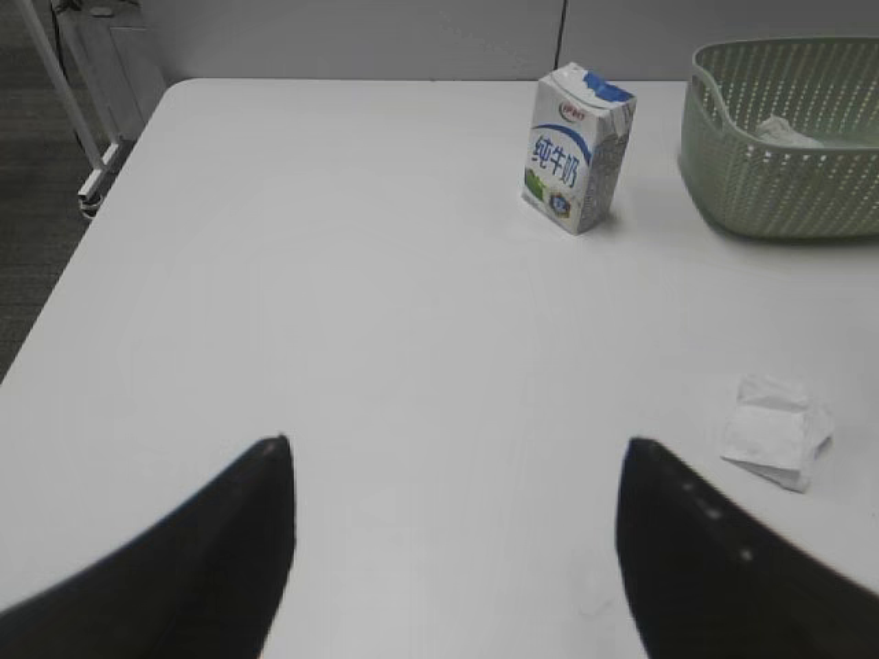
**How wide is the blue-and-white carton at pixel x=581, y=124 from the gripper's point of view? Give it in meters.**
0.072 meters

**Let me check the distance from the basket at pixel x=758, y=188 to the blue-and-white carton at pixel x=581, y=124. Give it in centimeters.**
13.1 centimeters

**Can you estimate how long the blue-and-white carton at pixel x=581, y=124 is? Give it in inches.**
4.4 inches

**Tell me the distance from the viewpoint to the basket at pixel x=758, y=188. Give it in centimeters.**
47.0 centimeters

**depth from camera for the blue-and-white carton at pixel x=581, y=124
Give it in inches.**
18.3 inches

